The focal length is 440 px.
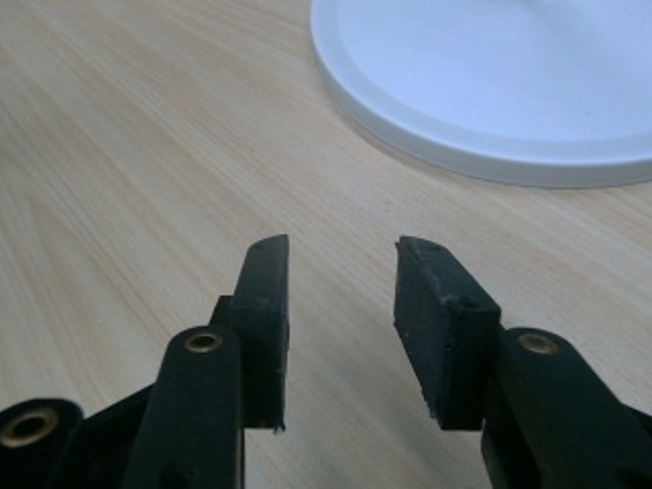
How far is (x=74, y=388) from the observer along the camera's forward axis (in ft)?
0.48

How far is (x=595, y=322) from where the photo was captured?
0.14m

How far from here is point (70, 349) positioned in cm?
15.5

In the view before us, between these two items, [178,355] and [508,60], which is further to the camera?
[508,60]

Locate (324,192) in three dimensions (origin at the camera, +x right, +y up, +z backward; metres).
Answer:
(-0.001, 0.020, -0.175)

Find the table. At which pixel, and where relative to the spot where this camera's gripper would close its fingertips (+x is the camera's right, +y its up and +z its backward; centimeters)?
[78,184], offset (-11.6, 3.6, -8.2)

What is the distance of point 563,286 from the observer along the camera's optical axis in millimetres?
145

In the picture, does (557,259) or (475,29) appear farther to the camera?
(475,29)

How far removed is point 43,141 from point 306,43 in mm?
140

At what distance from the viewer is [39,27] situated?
0.866 ft

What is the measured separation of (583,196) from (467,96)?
56mm

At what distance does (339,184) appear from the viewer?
17.6 cm

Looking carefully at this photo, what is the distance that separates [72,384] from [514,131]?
0.18 meters

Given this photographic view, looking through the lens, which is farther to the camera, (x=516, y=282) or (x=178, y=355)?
(x=516, y=282)

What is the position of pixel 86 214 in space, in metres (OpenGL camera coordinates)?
(-0.103, 0.013, -0.185)

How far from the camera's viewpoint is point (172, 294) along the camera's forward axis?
0.528ft

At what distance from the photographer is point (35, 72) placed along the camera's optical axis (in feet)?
0.79

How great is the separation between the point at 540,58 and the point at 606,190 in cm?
6.0
